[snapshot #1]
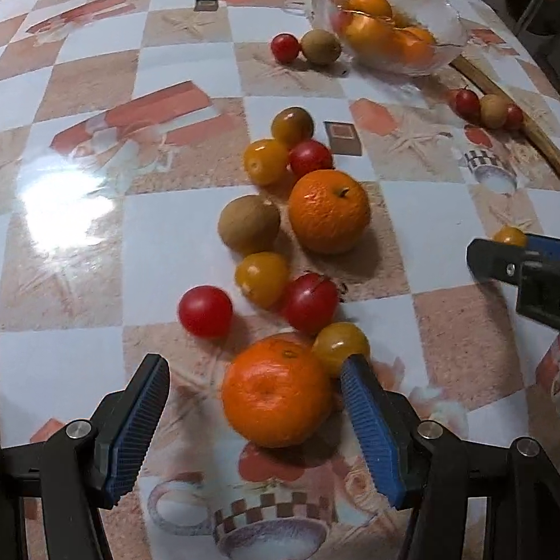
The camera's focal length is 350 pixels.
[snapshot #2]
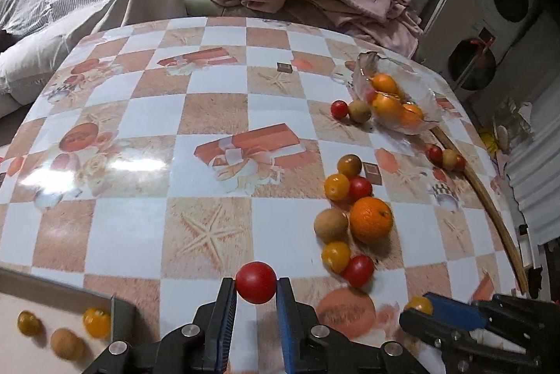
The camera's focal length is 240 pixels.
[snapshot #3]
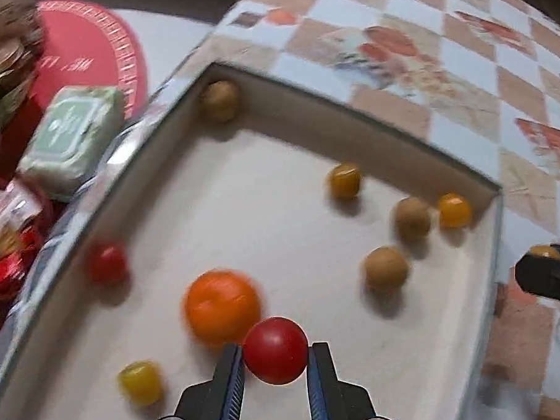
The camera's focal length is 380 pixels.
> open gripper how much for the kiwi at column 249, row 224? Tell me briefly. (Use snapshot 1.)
Close to 2.5 cm.
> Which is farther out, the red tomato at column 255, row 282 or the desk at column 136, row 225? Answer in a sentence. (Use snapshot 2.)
The desk lies farther out.
